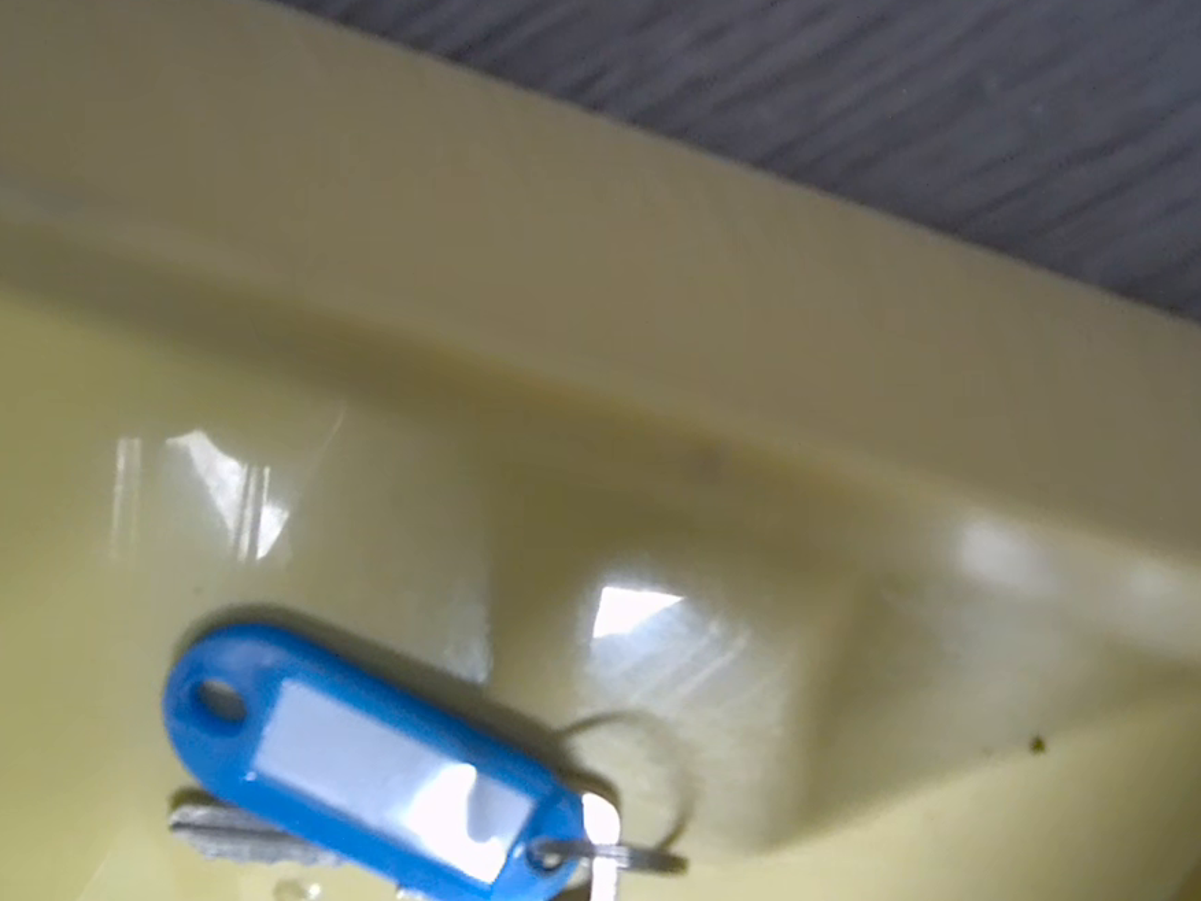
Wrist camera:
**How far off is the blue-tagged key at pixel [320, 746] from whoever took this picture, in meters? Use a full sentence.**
Seen from the camera, the blue-tagged key at pixel [320, 746] lies at a depth of 0.102 m.

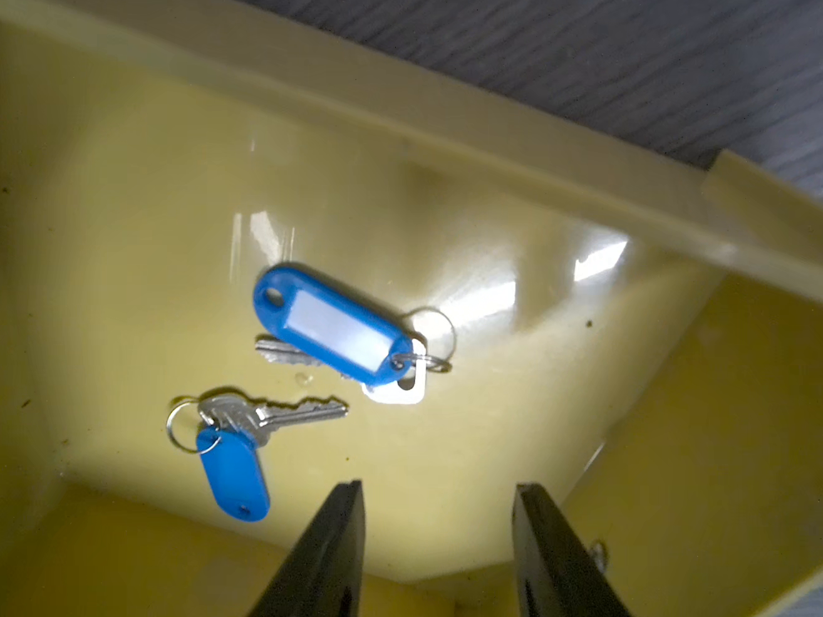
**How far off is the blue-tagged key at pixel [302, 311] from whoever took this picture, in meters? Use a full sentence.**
Seen from the camera, the blue-tagged key at pixel [302, 311] lies at a depth of 0.121 m.

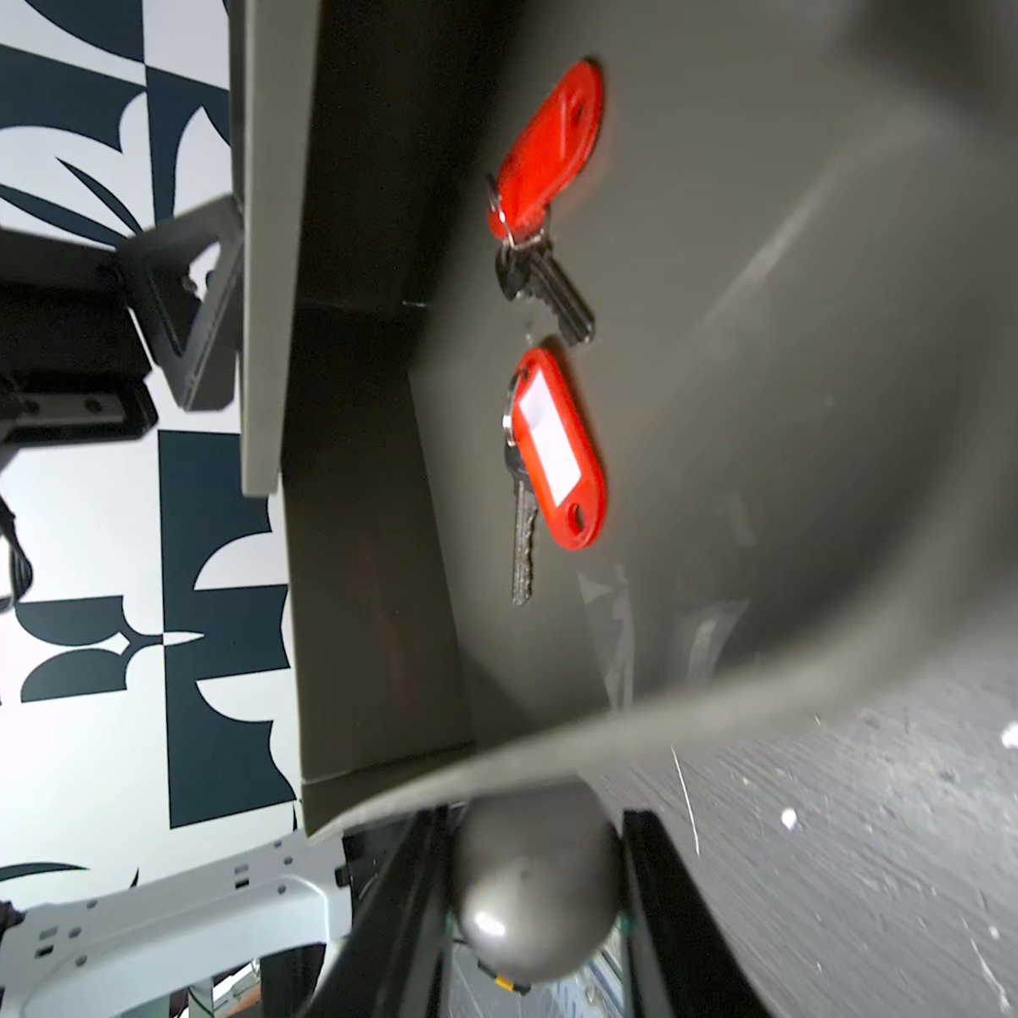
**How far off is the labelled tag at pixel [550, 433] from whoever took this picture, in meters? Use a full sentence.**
Seen from the camera, the labelled tag at pixel [550, 433] lies at a depth of 0.121 m.

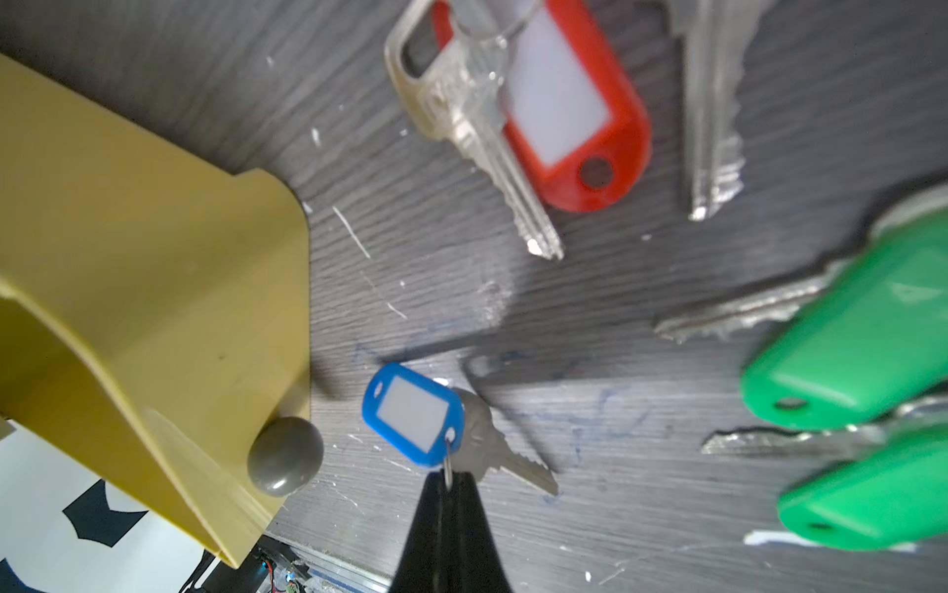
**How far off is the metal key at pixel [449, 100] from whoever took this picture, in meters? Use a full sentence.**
Seen from the camera, the metal key at pixel [449, 100] lies at a depth of 0.066 m.

